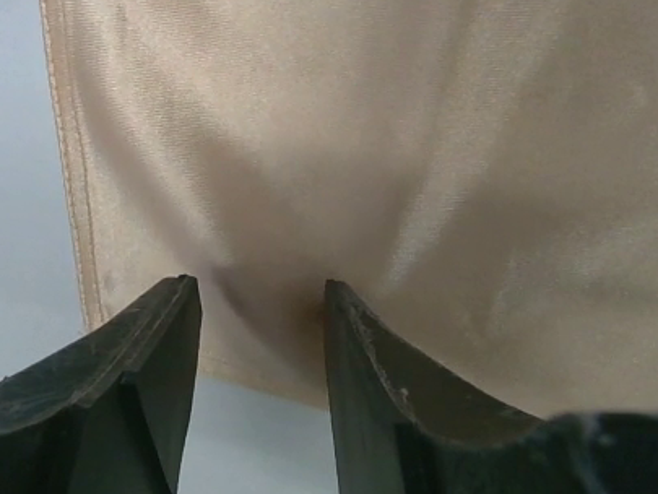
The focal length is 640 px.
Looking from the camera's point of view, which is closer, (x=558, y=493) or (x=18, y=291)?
(x=558, y=493)

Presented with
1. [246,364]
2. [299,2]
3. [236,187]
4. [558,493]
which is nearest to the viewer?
[558,493]

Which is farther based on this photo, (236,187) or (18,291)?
(18,291)

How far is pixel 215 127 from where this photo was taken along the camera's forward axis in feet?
0.463

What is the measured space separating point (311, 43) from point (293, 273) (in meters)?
0.054

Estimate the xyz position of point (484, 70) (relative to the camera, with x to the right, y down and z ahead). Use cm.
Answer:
(3.0, -3.4, 12.3)

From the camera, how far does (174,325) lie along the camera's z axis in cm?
11.9

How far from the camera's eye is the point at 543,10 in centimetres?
11.7

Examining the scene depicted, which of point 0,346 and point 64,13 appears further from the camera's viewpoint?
point 0,346

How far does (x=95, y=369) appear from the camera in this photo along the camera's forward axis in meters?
0.086

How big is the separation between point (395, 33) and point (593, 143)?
0.043 metres

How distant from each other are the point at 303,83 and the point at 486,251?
5.3 centimetres

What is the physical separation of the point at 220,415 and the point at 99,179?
73 millimetres

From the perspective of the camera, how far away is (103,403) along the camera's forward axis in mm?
76

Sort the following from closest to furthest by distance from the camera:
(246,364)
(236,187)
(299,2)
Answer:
(299,2)
(236,187)
(246,364)

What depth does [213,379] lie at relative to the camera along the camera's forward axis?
0.568 feet

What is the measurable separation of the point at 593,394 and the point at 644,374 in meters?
0.011

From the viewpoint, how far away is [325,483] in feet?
0.589

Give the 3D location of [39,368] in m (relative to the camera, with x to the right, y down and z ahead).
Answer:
(-0.041, 0.017, 0.087)

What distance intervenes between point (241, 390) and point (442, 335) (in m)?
0.058

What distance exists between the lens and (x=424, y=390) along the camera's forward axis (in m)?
0.083

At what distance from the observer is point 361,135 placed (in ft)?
0.441

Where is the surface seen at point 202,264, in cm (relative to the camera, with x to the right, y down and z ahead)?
(-3.2, 0.4, 15.8)
